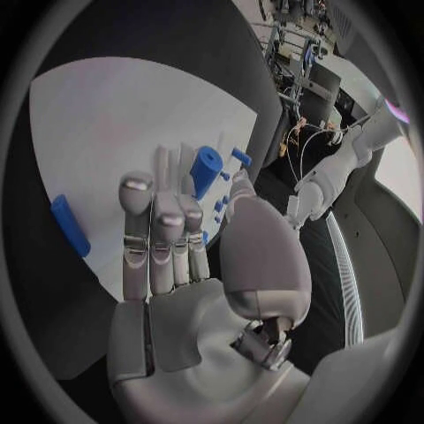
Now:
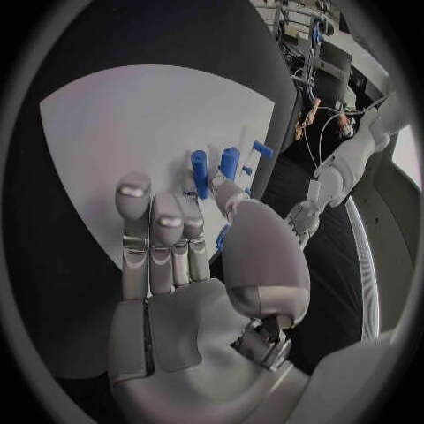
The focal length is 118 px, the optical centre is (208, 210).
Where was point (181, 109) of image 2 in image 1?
[158, 104]
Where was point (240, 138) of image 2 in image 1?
[218, 142]
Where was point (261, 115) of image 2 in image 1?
[242, 124]
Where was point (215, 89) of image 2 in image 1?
[196, 91]
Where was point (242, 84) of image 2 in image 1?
[225, 90]
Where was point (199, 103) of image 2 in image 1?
[177, 102]
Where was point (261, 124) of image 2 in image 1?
[242, 133]
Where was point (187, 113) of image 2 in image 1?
[164, 110]
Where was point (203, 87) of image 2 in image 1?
[183, 86]
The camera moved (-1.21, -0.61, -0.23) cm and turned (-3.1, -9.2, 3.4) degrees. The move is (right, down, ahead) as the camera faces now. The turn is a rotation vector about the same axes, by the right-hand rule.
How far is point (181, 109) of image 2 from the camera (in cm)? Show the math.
In image 1: (158, 104)
Lens distortion: too large to triangulate
Estimated depth ≈ 9.2 cm
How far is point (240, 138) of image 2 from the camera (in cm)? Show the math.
In image 1: (218, 142)
Lens distortion: too large to triangulate
Estimated depth ≈ 18.8 cm
